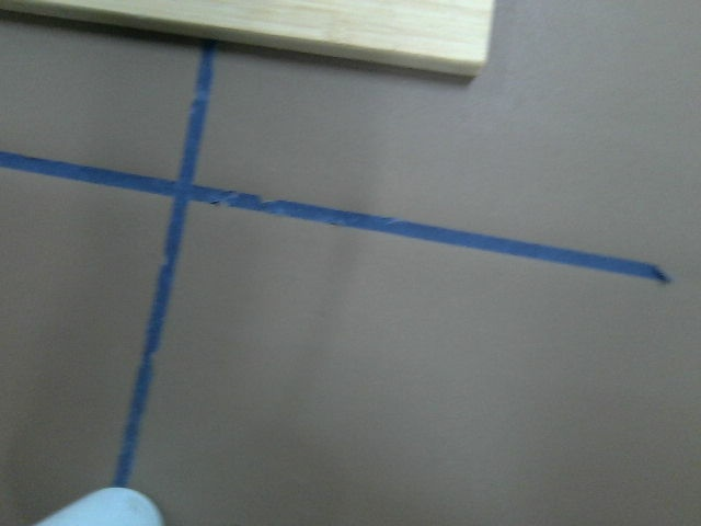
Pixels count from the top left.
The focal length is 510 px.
I'd like the distance from the camera to pixel [676, 429]. I need it in m. Digits only.
0.330
how far is it pixel [461, 146] to pixel [302, 411]
I need it in m. Digits only.
0.198
What's the z-distance of pixel [214, 126] from the camera? I need it in m. Digits only.
0.321
How far do you reckon pixel [290, 432] is from pixel [676, 429]? I need it in m. Digits only.
0.251
Could you estimate how far pixel [461, 146] is from the camera? I need it in m. Digits only.
0.329
More than 0.25 metres between the camera and pixel [302, 411]?
yep
How distant is pixel [583, 395] from pixel [214, 126]? I need it in m. Digits only.
0.293
